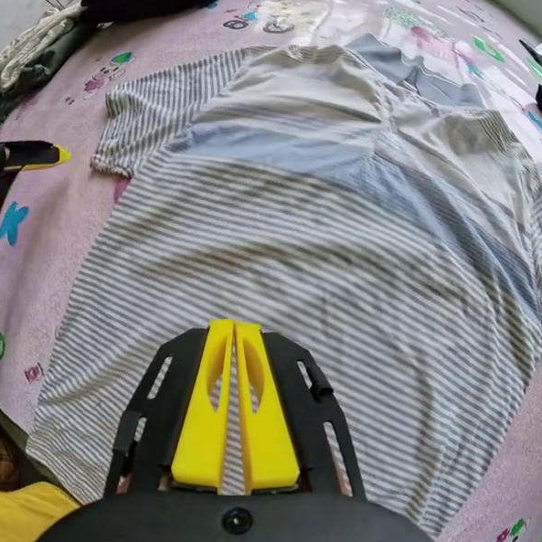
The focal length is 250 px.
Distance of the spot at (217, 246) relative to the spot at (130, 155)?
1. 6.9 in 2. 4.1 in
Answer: 1.
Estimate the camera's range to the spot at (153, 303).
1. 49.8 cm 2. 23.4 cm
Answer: 2.
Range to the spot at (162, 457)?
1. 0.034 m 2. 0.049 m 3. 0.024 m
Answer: 2.
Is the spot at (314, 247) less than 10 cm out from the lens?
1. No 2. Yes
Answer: 1.
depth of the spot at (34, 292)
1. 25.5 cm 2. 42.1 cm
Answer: 1.
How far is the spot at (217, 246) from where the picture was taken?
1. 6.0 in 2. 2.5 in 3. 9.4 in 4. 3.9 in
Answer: 3.
